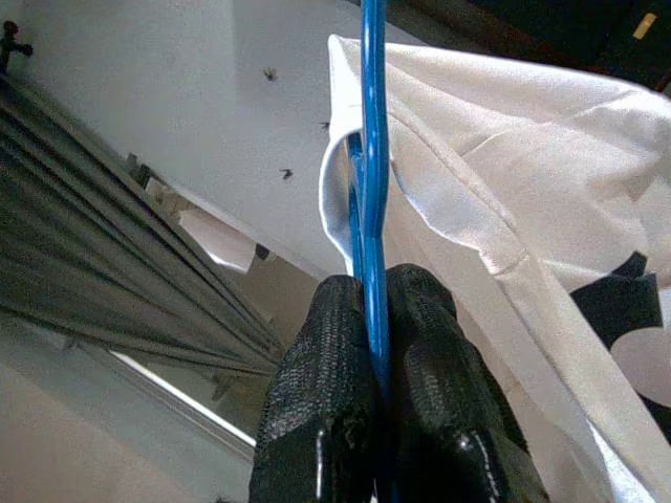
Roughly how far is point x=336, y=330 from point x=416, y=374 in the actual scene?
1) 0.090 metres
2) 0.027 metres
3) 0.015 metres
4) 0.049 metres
3
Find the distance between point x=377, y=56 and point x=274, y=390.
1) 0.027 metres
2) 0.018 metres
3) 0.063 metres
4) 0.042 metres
3
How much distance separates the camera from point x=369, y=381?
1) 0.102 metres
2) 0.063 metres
2
